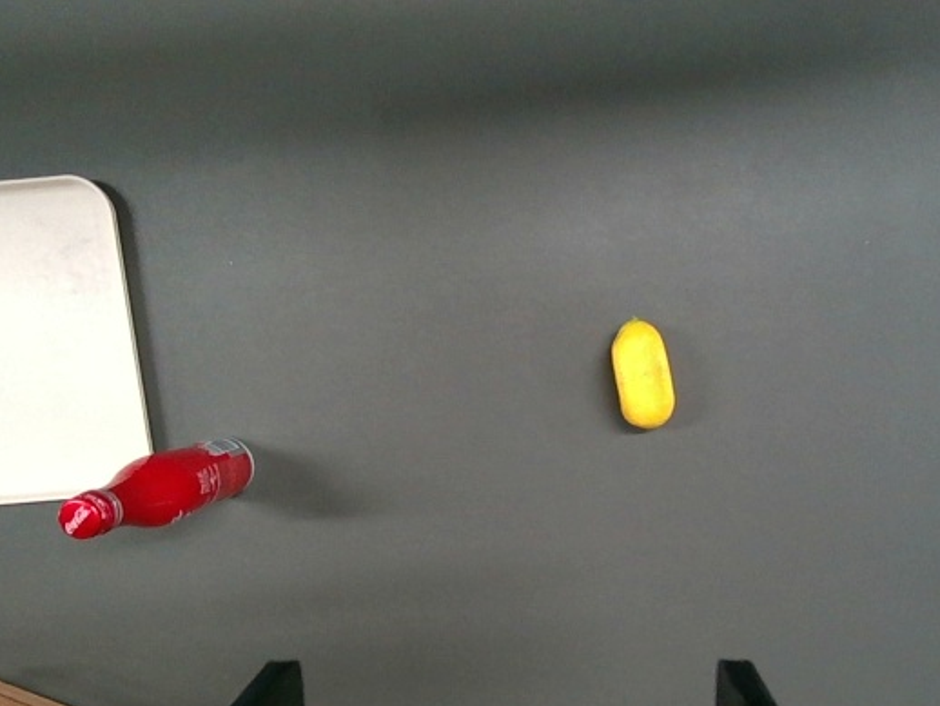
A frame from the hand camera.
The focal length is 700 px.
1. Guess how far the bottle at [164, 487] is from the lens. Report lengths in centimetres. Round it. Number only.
49
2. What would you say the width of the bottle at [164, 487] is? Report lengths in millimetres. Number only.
50
